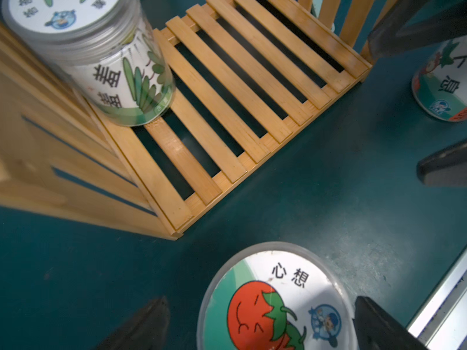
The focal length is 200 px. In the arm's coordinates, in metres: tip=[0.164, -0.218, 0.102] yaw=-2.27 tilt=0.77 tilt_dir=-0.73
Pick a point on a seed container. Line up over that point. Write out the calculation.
Seed container: pixel (274, 302)
Where the gripper would land: (260, 301)
Error right in the image: about 0.007 m
Error up in the image: about -0.001 m
Image right, in the arm's axes = (cos(yaw), sin(yaw)) = (cos(-2.27), sin(-2.27)) = (-0.644, -0.765)
Image up, in the arm's axes = (-sin(yaw), cos(yaw)) = (0.765, -0.644)
Move = error right * image right + error up * image up = 0.007 * (-0.644, -0.765) + (-0.001) * (0.765, -0.644) = (-0.005, -0.005) m
Goal = tip + move = (0.164, -0.218) + (-0.005, -0.005) = (0.159, -0.223) m
Length of the move = sqrt((-0.005)^2 + (-0.005)^2) = 0.007 m
Lined up already (within 0.02 m)? 0.007 < 0.02, so yes
